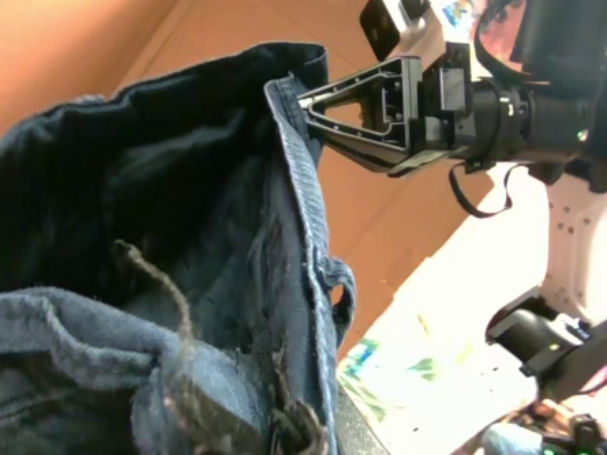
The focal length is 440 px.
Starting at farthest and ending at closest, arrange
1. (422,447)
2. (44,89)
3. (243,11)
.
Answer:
1. (243,11)
2. (44,89)
3. (422,447)

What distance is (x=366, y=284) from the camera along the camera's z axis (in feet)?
3.186

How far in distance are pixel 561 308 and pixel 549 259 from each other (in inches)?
2.49

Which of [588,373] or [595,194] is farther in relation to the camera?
[588,373]

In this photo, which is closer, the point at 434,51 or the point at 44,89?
the point at 434,51

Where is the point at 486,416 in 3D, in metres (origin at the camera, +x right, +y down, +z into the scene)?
(0.183, 0.190, 0.452)

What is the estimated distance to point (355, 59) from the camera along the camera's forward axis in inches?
37.01

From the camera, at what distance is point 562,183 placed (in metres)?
0.387

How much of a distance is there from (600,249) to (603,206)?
0.190ft

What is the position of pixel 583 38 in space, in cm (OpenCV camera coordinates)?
(17.6, -11.9, 28.6)

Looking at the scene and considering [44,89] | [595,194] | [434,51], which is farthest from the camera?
[44,89]

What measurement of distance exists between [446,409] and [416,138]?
312 millimetres

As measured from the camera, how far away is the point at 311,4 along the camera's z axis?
940 millimetres

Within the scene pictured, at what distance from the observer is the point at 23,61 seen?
72.4 cm

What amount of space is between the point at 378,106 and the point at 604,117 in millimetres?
165

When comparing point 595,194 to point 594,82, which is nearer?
point 594,82

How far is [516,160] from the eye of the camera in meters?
0.317

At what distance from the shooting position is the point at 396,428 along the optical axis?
46.1cm

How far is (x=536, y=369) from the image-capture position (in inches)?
17.65

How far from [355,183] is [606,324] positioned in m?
0.563

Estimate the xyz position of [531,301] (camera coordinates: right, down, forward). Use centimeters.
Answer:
(24.8, 8.1, 49.4)

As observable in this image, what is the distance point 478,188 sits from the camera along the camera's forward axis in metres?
0.933

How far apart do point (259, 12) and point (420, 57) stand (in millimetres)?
753
